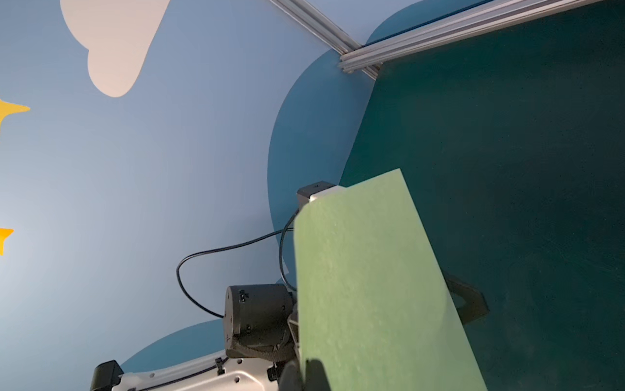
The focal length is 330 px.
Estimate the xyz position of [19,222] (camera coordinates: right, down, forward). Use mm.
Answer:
(-526, 46, 557)

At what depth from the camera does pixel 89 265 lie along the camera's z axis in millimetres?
625

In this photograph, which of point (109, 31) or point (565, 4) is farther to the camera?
point (109, 31)

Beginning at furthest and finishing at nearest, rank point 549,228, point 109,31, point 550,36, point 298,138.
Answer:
1. point 298,138
2. point 109,31
3. point 550,36
4. point 549,228

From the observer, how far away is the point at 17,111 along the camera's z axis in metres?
0.54

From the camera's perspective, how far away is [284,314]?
0.33m

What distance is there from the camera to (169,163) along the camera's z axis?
26.57 inches

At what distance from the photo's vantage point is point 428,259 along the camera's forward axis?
0.592 ft

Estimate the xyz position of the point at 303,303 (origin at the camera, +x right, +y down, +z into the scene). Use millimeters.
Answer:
(-3, 31, 100)

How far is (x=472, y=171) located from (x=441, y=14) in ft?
0.99

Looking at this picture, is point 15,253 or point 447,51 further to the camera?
point 447,51

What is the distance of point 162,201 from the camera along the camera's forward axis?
2.225ft

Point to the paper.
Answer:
(381, 329)

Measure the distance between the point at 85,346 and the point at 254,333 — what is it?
0.54 m

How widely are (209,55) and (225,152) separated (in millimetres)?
194

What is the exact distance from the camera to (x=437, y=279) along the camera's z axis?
0.600ft

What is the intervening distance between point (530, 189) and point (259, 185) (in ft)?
1.75

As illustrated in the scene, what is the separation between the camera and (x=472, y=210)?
535 millimetres
